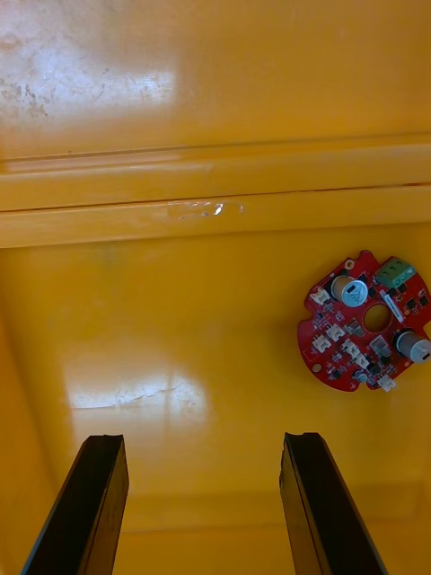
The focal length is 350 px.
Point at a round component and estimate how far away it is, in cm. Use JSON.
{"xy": [350, 292], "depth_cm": 20.2}
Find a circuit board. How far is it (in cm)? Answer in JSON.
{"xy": [337, 344], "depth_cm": 22.3}
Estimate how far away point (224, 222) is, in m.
0.145
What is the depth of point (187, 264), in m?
0.218
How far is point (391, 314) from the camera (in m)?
0.226
